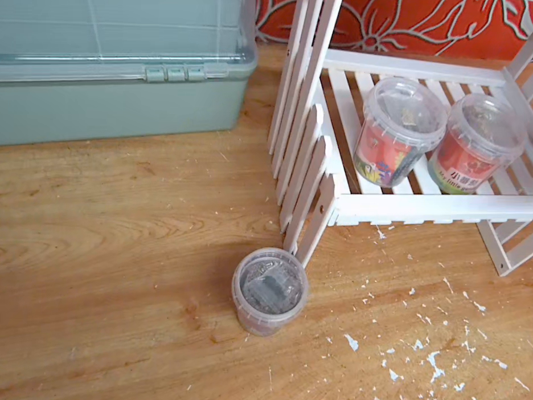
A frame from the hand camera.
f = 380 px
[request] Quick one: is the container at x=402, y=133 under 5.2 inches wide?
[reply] Yes
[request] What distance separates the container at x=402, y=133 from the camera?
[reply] Relative to the camera, the container at x=402, y=133 sits at a depth of 295 millimetres.
